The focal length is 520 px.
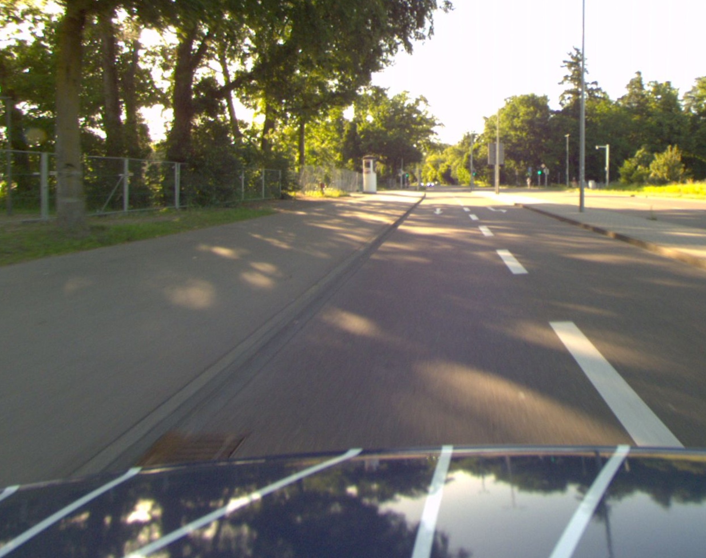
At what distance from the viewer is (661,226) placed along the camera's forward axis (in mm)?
13413

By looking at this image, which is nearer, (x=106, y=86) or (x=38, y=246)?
(x=38, y=246)

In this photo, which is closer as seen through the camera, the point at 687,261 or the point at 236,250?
the point at 687,261

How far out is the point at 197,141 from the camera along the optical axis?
2377 centimetres

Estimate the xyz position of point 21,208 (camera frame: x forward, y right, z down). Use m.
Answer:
(22.78, -12.53, -2.99)

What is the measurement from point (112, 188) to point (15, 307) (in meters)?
15.6

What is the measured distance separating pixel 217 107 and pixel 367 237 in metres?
11.1

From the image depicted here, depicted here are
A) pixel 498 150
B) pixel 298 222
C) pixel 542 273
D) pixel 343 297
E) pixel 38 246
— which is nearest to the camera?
pixel 343 297

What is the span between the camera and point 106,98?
72.7ft

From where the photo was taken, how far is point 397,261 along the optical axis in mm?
11348

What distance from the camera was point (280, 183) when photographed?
35692mm

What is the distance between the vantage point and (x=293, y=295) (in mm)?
7868

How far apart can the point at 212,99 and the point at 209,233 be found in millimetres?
10462

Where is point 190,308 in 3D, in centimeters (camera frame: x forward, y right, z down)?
(718, -194, 31)

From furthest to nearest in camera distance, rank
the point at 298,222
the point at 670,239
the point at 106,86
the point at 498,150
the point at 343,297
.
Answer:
the point at 498,150
the point at 106,86
the point at 298,222
the point at 670,239
the point at 343,297

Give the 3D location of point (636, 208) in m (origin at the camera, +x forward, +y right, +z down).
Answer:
(21.81, 13.01, -3.04)

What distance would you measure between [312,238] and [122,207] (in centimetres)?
1139

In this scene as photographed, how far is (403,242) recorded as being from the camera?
14466mm

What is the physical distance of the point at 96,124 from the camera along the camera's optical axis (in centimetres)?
2126

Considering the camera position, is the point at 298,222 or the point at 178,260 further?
the point at 298,222

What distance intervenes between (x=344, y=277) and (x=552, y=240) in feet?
20.4

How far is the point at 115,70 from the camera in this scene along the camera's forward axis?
22704 millimetres

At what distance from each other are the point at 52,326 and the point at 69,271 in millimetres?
3517
